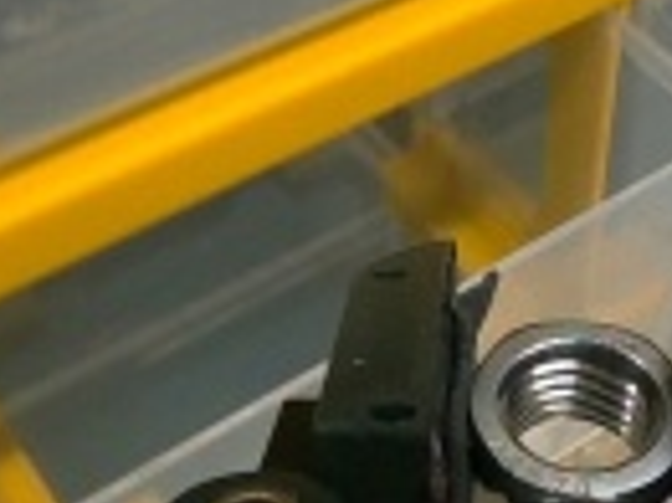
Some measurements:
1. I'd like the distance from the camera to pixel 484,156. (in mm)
239 millimetres
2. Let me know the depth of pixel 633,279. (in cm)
16.8 centimetres
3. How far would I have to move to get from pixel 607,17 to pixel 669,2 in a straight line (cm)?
1.3 centimetres
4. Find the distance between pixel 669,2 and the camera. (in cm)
17.4 centimetres
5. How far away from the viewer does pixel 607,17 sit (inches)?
6.7 inches
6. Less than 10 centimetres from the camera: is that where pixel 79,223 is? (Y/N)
N
